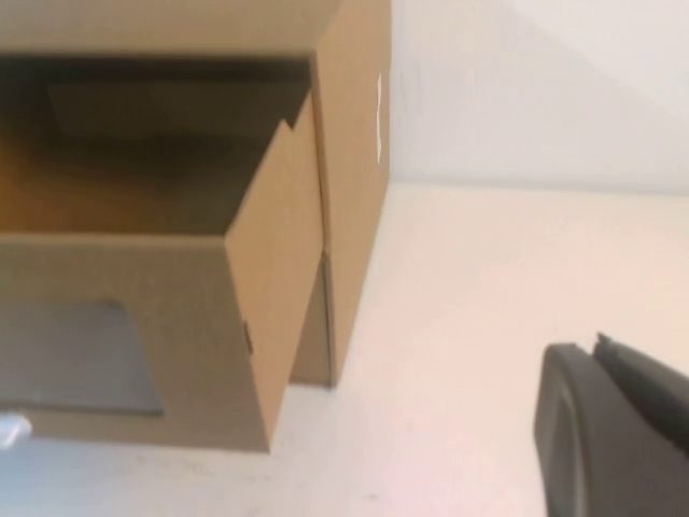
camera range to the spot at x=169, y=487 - 18.6 inches
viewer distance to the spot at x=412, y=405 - 20.4 inches
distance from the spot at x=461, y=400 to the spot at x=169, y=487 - 9.1 inches
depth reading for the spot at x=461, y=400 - 20.5 inches
